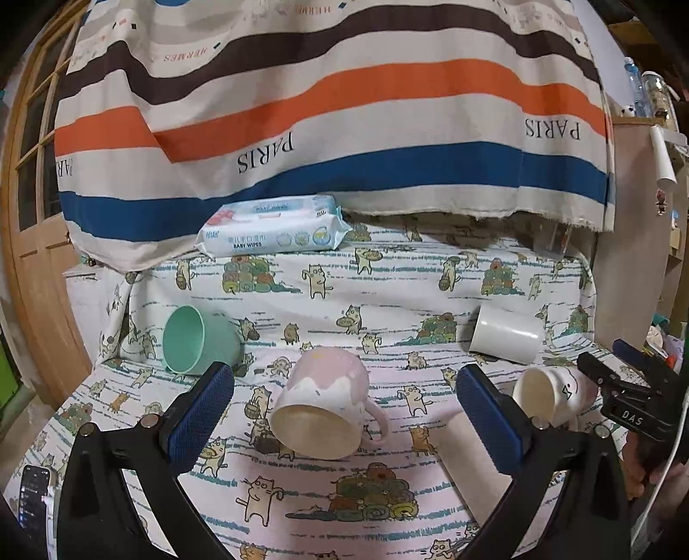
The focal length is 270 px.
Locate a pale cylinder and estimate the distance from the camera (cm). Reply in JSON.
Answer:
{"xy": [474, 457], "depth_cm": 20.7}

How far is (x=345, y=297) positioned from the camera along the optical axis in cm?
37.9

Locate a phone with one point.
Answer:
(35,500)

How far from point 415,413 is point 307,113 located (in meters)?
0.446

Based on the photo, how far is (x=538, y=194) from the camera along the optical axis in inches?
14.33

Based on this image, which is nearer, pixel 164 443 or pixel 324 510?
pixel 164 443

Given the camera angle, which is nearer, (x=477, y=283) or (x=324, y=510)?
(x=324, y=510)

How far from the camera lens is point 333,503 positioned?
0.173 metres

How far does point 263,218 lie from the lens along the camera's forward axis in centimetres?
34.3

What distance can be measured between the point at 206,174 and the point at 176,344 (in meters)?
0.271

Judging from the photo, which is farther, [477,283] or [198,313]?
[477,283]

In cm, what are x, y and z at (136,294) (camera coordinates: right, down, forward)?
(-32.4, 1.0, 32.3)

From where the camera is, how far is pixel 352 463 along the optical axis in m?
0.215

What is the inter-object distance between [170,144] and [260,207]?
18.7 centimetres

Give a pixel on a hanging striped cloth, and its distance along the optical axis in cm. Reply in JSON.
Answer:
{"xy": [345, 108], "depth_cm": 33.2}

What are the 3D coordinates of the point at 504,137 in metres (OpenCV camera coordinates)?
(0.236, -0.219, 0.288)

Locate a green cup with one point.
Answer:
[198, 340]

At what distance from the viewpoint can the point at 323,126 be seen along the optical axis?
1.148 ft

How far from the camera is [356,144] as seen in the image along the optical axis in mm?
358

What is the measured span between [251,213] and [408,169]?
0.243 meters

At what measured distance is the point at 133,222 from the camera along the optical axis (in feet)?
0.957

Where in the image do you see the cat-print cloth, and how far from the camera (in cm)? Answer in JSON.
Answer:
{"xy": [388, 302], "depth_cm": 38.8}
